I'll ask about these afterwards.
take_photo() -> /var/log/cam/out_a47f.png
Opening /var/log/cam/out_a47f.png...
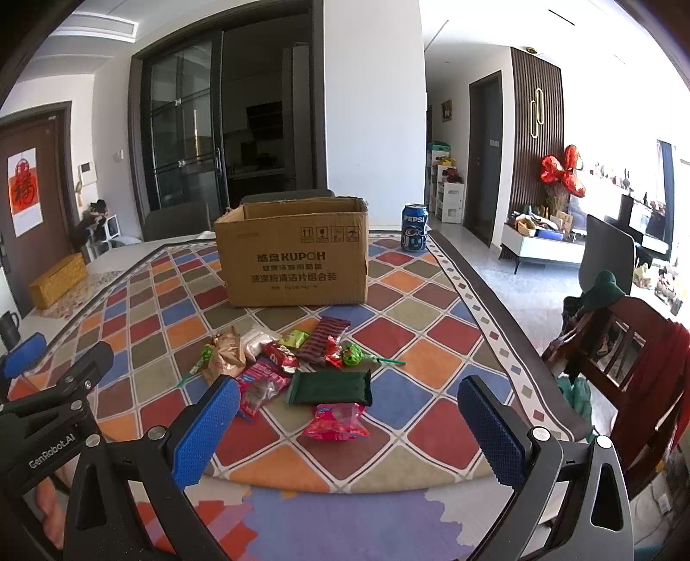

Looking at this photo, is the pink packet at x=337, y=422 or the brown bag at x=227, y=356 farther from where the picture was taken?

brown bag

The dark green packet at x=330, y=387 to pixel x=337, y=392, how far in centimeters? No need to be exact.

1

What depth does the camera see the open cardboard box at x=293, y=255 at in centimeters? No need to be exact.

38

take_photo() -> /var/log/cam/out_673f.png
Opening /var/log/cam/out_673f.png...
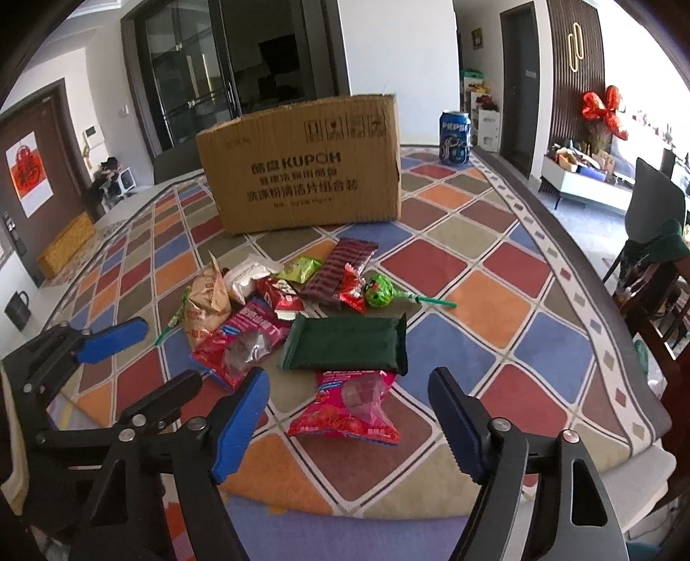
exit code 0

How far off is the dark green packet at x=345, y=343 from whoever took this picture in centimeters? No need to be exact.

19

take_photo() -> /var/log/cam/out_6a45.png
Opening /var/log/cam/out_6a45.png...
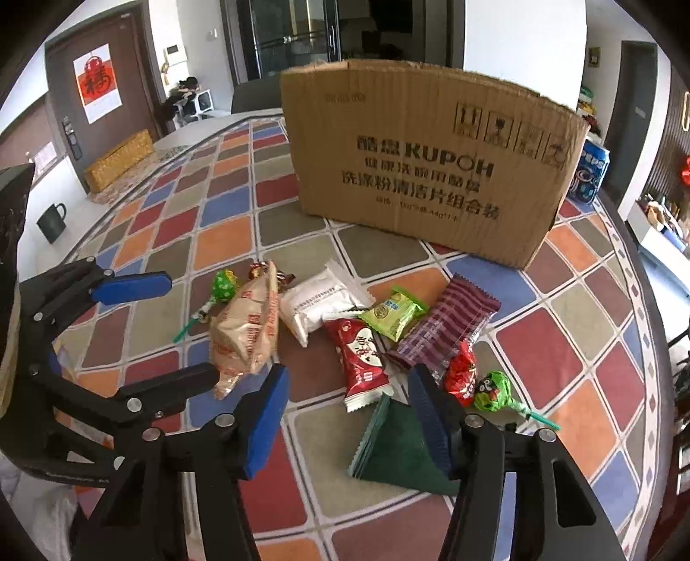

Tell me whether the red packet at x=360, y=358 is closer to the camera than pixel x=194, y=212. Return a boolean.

true

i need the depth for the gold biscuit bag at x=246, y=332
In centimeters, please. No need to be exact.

13

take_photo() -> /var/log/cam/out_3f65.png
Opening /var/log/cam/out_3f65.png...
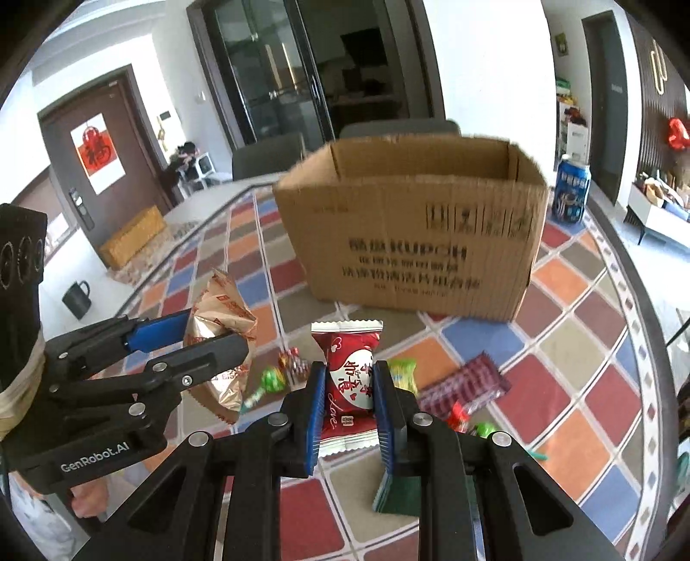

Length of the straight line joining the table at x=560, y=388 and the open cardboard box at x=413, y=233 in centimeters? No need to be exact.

20

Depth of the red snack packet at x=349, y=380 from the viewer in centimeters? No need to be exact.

10

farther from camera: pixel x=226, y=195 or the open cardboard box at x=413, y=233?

pixel x=226, y=195

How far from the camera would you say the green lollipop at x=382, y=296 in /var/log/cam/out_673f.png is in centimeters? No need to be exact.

21

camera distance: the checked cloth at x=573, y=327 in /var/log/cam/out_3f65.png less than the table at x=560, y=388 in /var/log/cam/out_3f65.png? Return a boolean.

false

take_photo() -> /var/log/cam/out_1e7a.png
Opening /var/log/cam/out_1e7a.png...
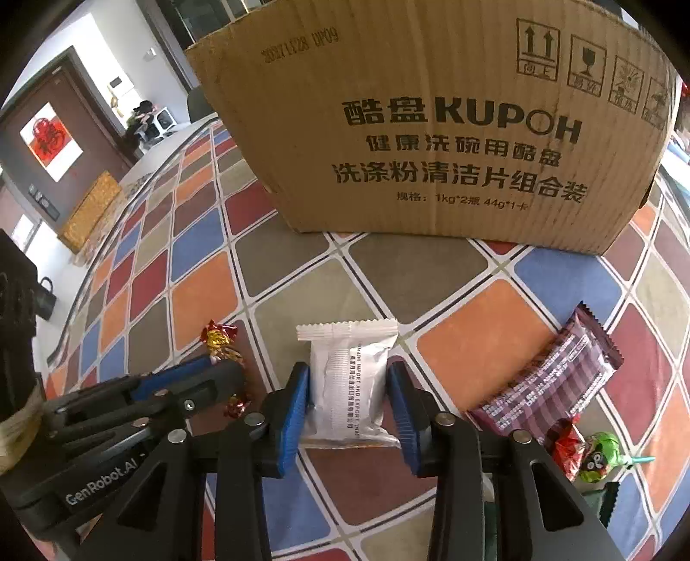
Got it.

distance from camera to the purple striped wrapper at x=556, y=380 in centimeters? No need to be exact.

9

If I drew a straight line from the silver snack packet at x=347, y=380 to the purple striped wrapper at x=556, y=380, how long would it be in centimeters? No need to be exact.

10

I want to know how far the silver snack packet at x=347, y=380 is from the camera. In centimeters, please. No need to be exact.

10

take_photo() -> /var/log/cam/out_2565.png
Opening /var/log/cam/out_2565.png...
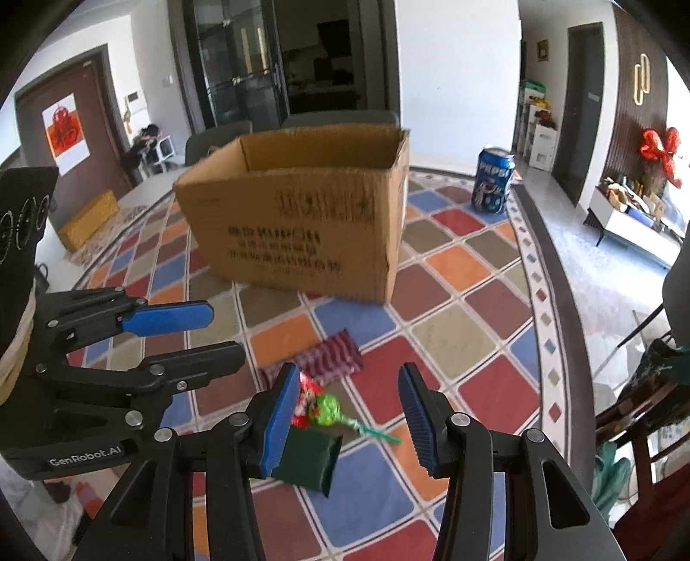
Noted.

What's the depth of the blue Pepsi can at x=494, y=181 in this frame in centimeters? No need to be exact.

34

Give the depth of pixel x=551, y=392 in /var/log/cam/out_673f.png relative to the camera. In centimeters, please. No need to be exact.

14

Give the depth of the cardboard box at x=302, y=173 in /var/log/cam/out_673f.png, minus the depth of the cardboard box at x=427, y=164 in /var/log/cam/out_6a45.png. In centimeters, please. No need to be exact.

9

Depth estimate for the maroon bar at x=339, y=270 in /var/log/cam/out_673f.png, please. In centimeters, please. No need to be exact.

25

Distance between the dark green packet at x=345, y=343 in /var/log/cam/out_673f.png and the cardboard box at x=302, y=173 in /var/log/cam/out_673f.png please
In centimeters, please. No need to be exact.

19

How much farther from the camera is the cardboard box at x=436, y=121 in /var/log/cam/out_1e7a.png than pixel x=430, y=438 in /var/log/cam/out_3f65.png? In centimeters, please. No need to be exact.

2

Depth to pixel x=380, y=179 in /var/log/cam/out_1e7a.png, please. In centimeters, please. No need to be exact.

12

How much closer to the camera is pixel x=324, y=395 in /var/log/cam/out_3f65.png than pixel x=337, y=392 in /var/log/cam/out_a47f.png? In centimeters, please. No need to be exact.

17

